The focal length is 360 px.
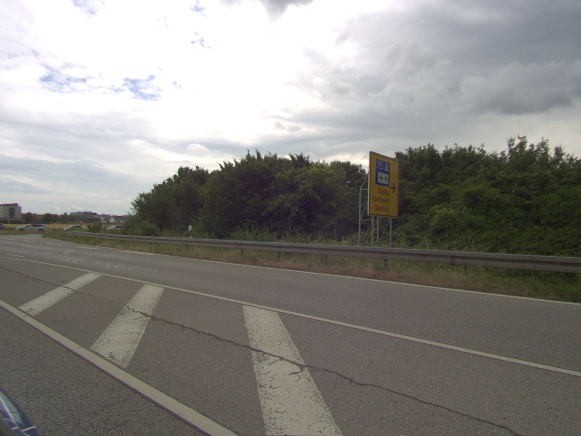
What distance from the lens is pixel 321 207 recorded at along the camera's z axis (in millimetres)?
23267

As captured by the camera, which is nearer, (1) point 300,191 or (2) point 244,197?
(1) point 300,191

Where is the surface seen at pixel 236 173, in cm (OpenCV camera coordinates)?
(-398, -323, 2689)

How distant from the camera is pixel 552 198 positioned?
15.6 metres

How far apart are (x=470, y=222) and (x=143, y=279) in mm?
14539

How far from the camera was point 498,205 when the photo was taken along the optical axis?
57.2ft

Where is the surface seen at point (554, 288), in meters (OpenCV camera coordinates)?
(5.12, 1.33, 7.09)

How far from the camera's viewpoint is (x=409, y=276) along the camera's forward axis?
8.92 meters

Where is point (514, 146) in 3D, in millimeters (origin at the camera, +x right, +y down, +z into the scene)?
(13075, -4079, 21304)

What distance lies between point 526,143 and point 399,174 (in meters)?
12.8

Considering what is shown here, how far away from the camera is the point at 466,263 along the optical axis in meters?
8.48

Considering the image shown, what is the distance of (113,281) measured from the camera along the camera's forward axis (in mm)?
9152

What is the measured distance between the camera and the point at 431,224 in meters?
18.0

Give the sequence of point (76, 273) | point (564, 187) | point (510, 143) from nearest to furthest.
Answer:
point (76, 273) → point (564, 187) → point (510, 143)

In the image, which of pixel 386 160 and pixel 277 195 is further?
pixel 277 195

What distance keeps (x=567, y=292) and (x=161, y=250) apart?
51.2ft

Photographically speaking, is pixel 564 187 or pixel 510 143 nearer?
pixel 564 187

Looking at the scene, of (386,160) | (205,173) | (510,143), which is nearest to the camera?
(386,160)

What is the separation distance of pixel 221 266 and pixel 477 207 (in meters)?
13.1

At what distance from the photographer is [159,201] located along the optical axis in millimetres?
32000

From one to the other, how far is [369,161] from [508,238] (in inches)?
341

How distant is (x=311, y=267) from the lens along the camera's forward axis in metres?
11.1

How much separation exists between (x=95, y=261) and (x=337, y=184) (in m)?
14.9
